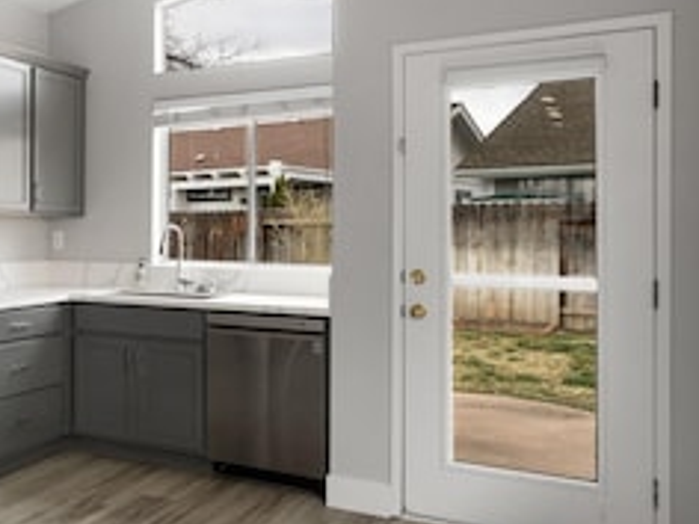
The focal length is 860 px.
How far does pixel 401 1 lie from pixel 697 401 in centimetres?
193

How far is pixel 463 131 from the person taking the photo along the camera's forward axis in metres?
3.85

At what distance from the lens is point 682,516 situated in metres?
3.66

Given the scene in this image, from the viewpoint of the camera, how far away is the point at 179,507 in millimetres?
3864

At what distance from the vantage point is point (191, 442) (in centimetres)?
434

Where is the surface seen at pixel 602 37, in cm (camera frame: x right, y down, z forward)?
(92, -88, 369)

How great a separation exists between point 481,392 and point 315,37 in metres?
2.22

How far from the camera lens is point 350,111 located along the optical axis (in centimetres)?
394

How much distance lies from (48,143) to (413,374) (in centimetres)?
248

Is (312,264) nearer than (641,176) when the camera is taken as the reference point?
No

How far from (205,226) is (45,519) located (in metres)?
2.08

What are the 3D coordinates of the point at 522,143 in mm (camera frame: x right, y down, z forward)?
(654, -488, 3813)

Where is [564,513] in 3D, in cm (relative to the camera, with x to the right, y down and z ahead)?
(79, 99, 379)

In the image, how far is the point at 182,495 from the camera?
13.2 feet

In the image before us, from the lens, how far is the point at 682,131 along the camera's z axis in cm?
361

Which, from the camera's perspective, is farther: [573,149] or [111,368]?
[111,368]

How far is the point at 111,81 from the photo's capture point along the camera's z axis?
5133 millimetres

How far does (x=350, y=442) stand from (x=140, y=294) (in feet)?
5.21

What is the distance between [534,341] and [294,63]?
203 centimetres

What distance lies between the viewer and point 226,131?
16.7ft

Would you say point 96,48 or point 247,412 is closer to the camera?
point 247,412
